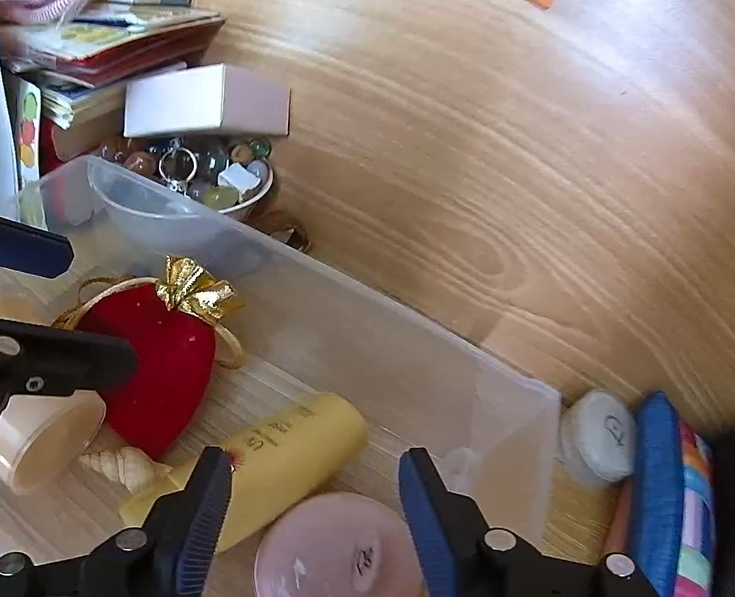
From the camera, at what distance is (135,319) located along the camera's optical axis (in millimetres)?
164

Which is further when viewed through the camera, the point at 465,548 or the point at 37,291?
the point at 37,291

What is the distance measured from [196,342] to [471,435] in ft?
0.439

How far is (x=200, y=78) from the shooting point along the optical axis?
17.9 centimetres

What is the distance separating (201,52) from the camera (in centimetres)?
23.7

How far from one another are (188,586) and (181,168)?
0.689 ft

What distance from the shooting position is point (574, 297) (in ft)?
0.800

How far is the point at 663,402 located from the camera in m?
0.230

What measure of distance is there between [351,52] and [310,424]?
0.202 m

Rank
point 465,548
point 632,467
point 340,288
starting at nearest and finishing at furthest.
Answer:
1. point 465,548
2. point 340,288
3. point 632,467

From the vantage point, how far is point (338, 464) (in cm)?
17.0

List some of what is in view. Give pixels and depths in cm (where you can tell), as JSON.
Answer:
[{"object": "translucent jar", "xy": [45, 441], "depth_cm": 10.5}, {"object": "pink round case", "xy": [338, 574], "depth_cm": 11.7}, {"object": "small shell", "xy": [128, 469], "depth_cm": 13.7}, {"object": "yellow sunscreen tube", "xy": [298, 456], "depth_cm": 15.5}, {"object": "red velvet pouch", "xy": [161, 372], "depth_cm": 16.0}, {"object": "clear plastic bin", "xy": [516, 394]}]

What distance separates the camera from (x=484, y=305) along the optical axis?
0.894 feet

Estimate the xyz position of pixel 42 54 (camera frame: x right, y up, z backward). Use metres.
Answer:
(-0.157, 0.136, -0.142)

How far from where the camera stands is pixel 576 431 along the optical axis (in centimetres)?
24.2

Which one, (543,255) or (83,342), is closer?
(83,342)

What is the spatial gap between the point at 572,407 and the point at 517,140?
17.5 centimetres

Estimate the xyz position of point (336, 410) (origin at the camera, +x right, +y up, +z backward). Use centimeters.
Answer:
(-1.3, -4.8, -17.6)
